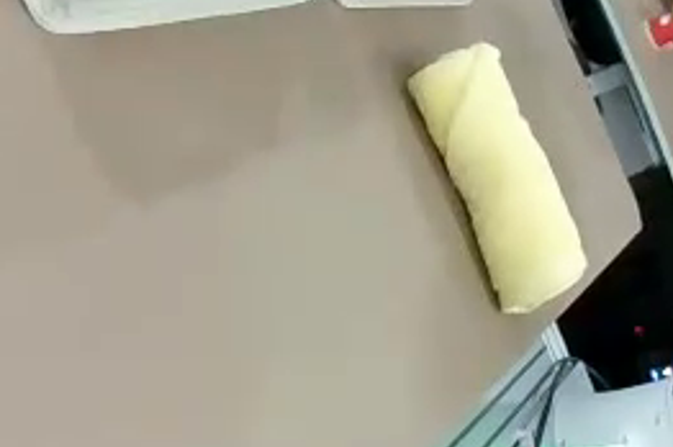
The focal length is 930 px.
1. How wide is the yellow towel, for grasping purposes? [mm] Answer in a sentence.
In reality, the yellow towel is 75 millimeters wide.
2. Please tell me how long the yellow towel is. [mm] Answer in a sentence.
Measured end to end, the yellow towel is approximately 208 millimeters.
3. So how far away from us is the yellow towel in this picture? [mm] Answer in a sentence.
From the viewpoint of this photo, the yellow towel is 723 millimeters away.
